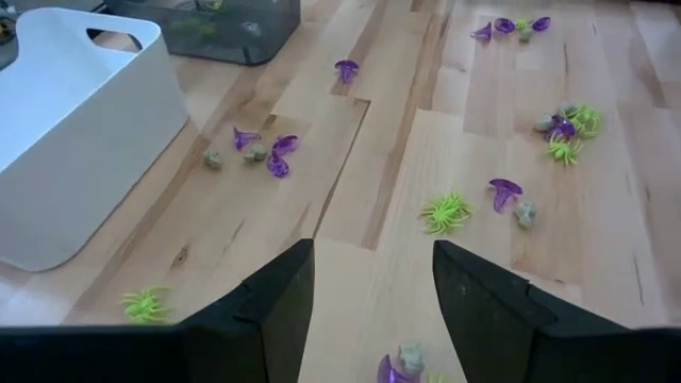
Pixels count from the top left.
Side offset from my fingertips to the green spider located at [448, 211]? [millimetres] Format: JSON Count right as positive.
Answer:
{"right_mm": 65}
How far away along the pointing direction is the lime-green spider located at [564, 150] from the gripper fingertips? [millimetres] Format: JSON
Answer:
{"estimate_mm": 179}
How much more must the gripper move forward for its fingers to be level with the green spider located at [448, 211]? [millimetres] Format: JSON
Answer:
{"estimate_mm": 132}
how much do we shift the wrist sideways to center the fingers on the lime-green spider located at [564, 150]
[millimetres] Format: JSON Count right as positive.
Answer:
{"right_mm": 170}
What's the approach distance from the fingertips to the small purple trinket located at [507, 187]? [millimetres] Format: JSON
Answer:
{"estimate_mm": 151}
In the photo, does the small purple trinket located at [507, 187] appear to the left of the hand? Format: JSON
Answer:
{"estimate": false}
